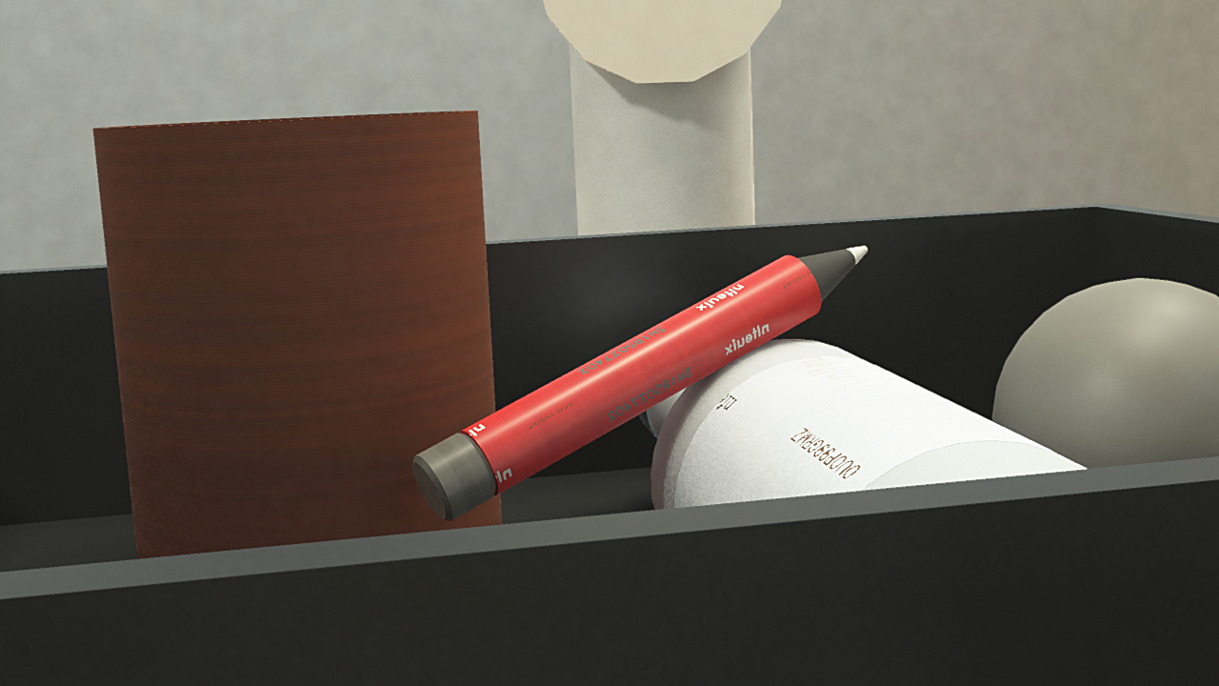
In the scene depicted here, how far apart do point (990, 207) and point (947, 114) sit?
0.27 metres

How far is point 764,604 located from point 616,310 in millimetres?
295

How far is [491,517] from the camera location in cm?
32.0

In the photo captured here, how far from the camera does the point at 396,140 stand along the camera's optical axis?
0.937 ft

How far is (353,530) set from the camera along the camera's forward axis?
291 millimetres

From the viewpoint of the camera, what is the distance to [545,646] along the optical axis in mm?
137

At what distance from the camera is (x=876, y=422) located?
23.4 centimetres

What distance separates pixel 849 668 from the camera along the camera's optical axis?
14.3cm

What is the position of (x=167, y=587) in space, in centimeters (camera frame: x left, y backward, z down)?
(4.0, -12.9, 2.2)

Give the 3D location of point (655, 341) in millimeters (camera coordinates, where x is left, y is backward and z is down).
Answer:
(-9, -292, 0)

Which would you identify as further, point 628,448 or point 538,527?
point 628,448

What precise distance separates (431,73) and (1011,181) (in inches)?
60.19

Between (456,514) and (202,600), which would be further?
(456,514)

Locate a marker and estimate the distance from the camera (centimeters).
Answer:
[625,382], 28.6 centimeters

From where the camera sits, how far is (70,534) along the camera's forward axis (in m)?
0.40

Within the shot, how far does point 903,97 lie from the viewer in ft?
11.98

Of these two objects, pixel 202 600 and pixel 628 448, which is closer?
pixel 202 600
